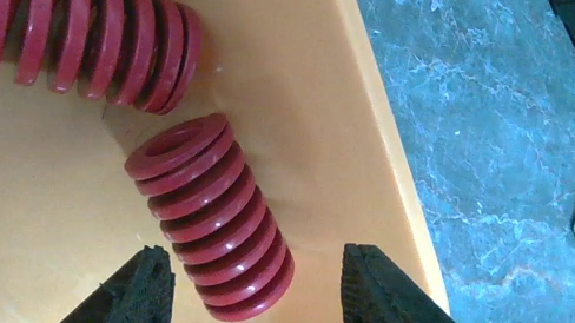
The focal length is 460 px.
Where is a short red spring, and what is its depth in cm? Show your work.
Position in the image: (207, 200)
Endpoints: (169, 129), (260, 313)
Size in pixels = sqrt((260 - 169)^2 + (313 - 129)^2) = 205 px
True size ≈ 5.6 cm
Depth = focal length * true size / size in pixels = 460 * 5.6 / 205 = 12.6 cm
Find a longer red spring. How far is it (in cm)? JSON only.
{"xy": [124, 41], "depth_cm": 10.3}
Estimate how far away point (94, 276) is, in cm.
12.9
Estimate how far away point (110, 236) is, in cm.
13.1
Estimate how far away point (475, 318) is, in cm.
23.8
